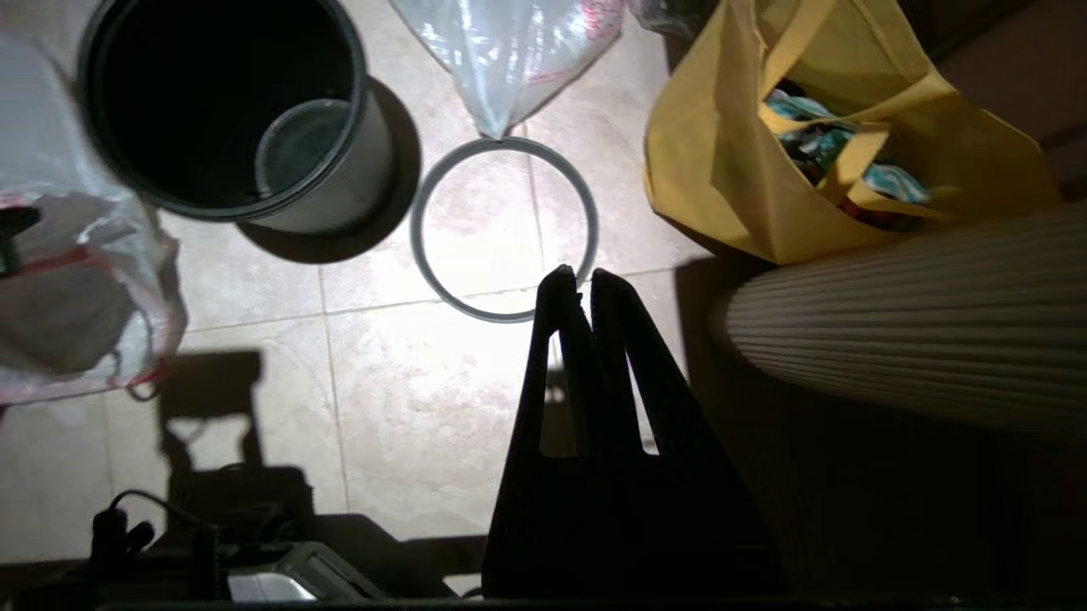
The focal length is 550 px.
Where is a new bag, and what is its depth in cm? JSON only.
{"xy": [509, 59], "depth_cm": 70.2}
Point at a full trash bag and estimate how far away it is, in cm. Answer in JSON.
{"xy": [77, 298], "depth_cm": 70.6}
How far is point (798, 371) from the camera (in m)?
0.557
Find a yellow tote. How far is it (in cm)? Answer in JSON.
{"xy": [721, 144], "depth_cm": 58.7}
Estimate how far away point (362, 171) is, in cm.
63.2
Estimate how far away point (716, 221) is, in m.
0.660
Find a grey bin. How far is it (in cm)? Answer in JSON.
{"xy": [169, 86], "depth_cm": 61.8}
